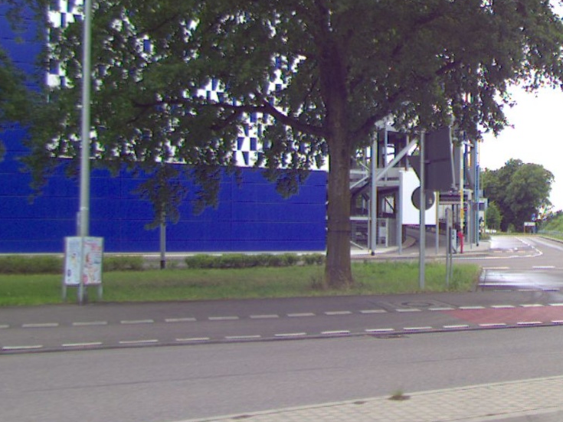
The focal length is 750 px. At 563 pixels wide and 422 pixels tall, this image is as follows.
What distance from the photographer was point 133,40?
2085cm

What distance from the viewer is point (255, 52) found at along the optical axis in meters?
17.2

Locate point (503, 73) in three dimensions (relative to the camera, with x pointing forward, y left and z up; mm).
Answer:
(19170, -5825, 3508)

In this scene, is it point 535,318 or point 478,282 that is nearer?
point 535,318

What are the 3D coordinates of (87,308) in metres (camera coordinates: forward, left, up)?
(14.12, 3.28, -1.64)

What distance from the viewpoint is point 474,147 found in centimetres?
5396

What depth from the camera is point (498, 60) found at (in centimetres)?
1911

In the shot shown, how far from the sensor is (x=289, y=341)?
34.6 ft

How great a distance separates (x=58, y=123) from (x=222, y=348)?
1238 cm

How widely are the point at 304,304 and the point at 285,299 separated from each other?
816 mm

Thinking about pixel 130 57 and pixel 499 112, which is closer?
pixel 130 57

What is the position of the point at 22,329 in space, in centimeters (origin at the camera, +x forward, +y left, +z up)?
(1203, 369, -168)

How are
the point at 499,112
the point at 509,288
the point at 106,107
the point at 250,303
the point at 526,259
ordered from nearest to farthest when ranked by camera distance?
1. the point at 250,303
2. the point at 509,288
3. the point at 106,107
4. the point at 499,112
5. the point at 526,259

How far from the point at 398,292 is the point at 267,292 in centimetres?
281

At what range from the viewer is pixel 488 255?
35.3 metres

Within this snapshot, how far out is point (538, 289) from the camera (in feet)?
55.1

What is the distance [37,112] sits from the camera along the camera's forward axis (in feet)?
60.8

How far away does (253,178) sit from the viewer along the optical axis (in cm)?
4345

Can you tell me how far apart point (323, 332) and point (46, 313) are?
15.3 feet

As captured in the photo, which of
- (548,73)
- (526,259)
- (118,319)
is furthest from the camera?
(526,259)

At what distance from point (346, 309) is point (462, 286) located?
476 centimetres

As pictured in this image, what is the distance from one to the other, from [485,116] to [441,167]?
8862 millimetres

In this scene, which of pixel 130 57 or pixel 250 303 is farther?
pixel 130 57
